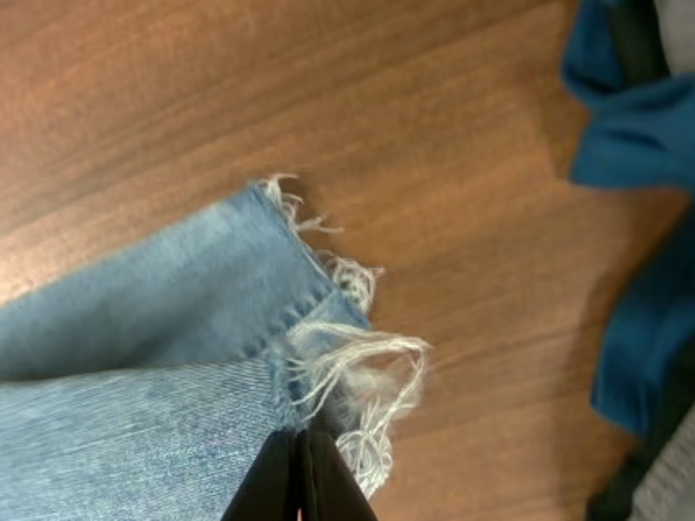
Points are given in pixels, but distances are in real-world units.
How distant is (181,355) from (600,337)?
204 millimetres

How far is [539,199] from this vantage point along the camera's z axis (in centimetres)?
25.4

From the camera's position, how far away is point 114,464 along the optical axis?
0.901 ft

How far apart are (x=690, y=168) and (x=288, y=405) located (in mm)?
200

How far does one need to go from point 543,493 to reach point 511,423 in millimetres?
36

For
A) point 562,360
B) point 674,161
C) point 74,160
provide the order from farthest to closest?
point 74,160 > point 562,360 > point 674,161

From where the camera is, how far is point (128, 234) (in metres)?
0.276

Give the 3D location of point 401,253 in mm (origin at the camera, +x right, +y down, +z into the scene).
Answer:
(25, -3, 261)

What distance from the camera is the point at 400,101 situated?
25.9 cm

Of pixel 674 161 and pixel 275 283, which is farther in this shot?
pixel 275 283

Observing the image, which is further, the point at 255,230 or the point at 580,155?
the point at 255,230

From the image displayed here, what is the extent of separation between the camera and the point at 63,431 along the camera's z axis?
277mm

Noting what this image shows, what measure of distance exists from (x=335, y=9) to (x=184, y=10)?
0.259ft

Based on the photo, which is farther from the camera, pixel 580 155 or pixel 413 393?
pixel 413 393

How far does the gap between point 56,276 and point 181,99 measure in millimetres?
120

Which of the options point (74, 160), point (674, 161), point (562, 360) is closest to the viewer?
point (674, 161)

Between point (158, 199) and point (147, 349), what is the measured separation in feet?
0.263

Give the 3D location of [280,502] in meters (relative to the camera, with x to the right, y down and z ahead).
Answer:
(-0.008, 0.030, 0.065)

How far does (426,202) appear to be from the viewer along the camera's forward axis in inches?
10.21

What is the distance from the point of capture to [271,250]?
26.5cm

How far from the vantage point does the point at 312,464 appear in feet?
0.245

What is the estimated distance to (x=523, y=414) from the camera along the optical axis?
258 mm

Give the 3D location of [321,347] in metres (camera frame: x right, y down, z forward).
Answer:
(-0.014, 0.043, 0.264)
